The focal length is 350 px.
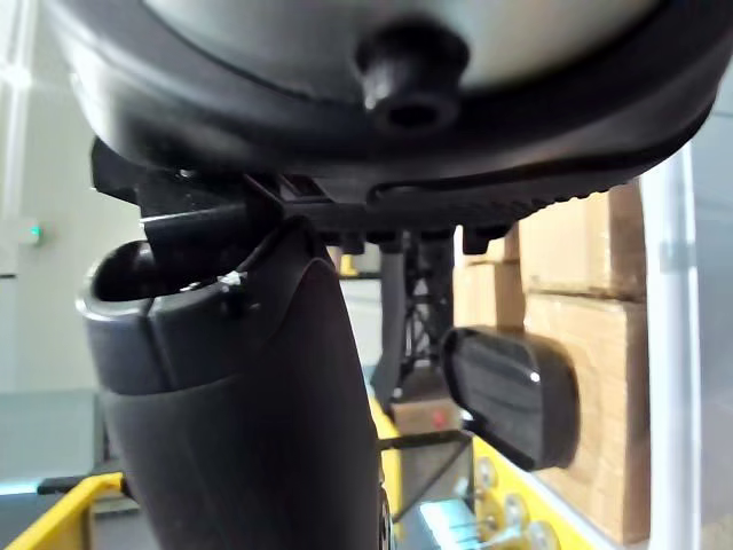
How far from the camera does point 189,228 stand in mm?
60

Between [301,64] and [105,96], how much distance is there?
32mm

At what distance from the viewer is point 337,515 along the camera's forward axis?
0.074 metres

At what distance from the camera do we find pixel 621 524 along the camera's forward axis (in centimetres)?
27.7

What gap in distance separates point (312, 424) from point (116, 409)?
3.2 cm

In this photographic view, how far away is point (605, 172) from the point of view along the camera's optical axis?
6.5cm

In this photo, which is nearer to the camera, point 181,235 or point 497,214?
point 181,235

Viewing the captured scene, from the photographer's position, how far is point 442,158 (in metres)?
0.057

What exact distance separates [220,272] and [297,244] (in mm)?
15

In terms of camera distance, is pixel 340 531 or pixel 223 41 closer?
pixel 223 41

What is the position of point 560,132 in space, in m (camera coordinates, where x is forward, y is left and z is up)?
(0.053, -0.029, 0.023)

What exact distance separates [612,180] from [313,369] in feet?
0.226

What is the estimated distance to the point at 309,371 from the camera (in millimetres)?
67

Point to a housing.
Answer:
(514, 393)

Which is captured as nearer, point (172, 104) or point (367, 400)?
point (172, 104)

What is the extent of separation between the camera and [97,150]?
0.072m

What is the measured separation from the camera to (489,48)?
45 millimetres

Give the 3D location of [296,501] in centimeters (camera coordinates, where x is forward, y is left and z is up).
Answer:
(6.6, 1.5, -4.2)
